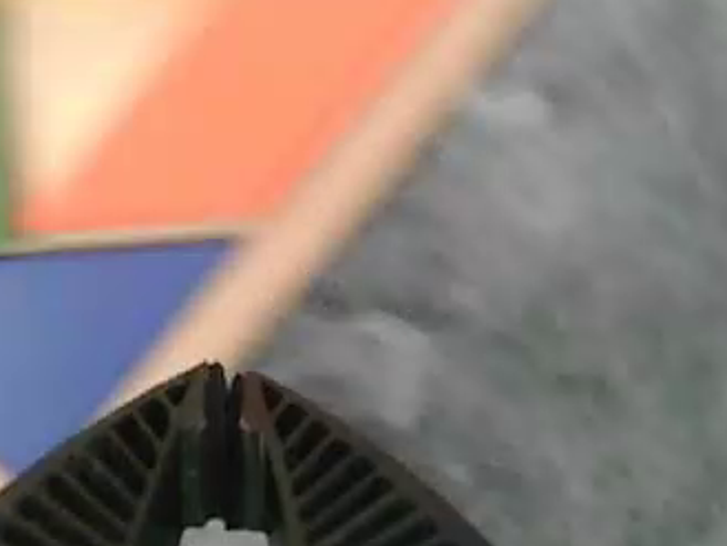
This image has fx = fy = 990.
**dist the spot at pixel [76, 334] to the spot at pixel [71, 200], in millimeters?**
20 millimeters.

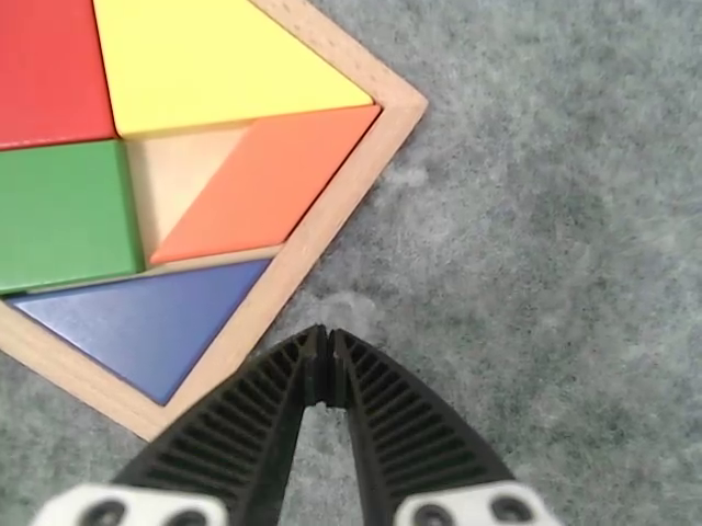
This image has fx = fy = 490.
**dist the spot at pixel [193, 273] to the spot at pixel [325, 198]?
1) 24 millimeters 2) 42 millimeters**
2)

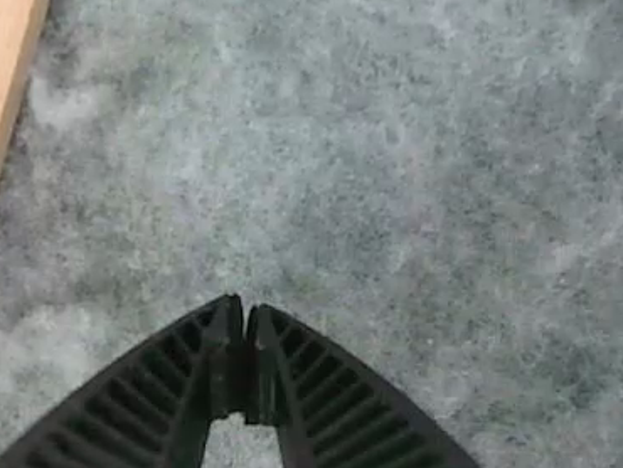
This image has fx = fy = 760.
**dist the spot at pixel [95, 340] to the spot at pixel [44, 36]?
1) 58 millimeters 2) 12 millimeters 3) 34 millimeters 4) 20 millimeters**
1)

